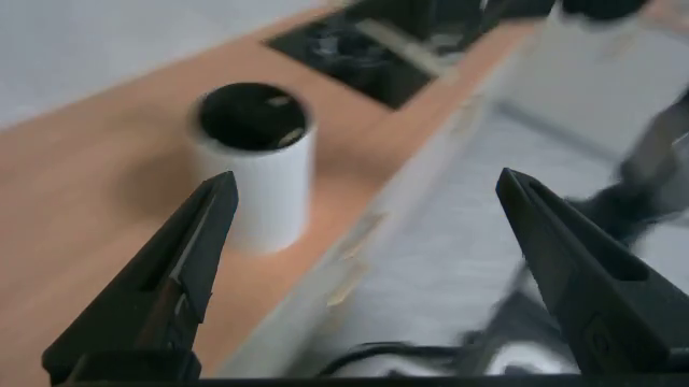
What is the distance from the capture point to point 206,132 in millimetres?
365

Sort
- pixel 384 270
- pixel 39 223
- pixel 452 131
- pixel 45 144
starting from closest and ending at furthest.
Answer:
pixel 39 223, pixel 45 144, pixel 452 131, pixel 384 270

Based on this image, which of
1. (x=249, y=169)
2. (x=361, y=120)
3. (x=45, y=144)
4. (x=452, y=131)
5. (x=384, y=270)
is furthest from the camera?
(x=384, y=270)

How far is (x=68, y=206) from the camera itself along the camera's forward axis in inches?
19.48

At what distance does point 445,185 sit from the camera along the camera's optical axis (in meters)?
1.776

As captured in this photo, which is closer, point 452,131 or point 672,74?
point 452,131

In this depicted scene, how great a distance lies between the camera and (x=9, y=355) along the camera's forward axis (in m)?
0.373

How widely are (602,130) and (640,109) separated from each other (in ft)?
0.661

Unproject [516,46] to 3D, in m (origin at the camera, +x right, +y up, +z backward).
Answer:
(0.605, 0.534, -1.213)

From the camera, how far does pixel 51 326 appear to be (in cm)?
39.6

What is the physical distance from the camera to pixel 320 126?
69.9cm

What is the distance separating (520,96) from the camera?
216.8 centimetres

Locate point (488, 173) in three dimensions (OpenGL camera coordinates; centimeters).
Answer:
(79.9, 13.8, -192.5)

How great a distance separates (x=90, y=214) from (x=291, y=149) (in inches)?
13.29

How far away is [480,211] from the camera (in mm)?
1754

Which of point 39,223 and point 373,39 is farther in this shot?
point 373,39

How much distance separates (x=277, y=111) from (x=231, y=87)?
6.6 centimetres

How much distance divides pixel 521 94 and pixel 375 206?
6.429 ft

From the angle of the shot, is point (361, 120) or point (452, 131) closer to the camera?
point (361, 120)

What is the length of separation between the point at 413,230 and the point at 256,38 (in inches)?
40.45

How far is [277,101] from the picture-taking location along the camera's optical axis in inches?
16.35

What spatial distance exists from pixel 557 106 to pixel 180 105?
7.148ft

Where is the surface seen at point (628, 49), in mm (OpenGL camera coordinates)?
(1455, 761, -1757)
